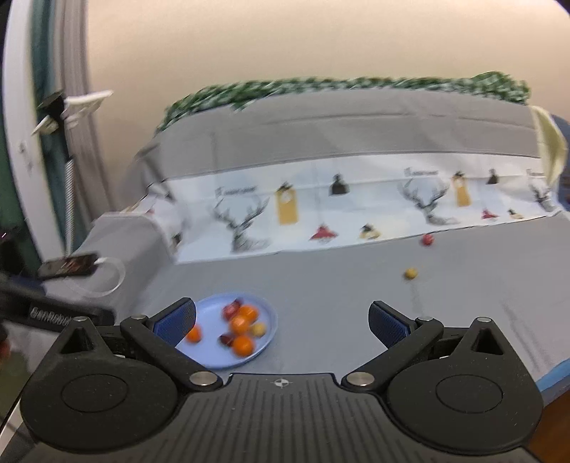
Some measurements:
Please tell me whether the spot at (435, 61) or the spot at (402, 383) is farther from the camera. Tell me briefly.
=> The more distant is the spot at (435, 61).
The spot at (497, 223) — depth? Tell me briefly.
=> 681 mm.
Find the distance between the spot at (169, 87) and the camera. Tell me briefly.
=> The spot at (169, 87) sits about 870 mm away.
